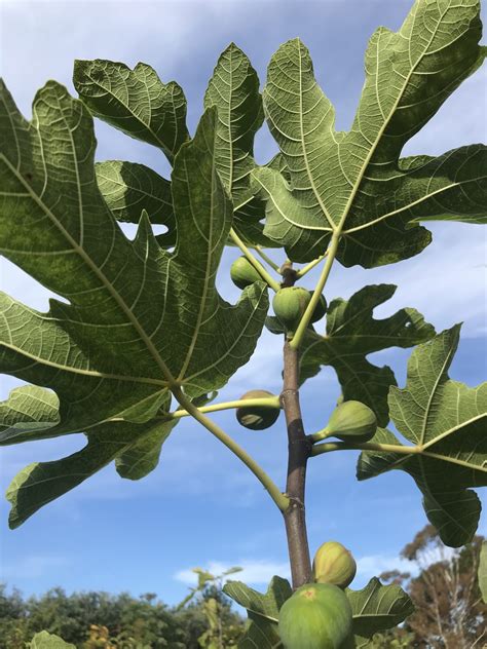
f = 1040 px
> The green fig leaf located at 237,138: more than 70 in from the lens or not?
No.
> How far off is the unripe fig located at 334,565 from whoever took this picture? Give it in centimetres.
77.0 cm, roughly.
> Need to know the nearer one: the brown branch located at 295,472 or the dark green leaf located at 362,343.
It looks like the brown branch is nearer.
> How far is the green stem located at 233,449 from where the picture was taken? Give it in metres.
Somewhere near 0.805 m.
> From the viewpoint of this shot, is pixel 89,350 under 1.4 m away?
Yes.
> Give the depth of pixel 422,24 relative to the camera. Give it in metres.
That's 0.834 m.
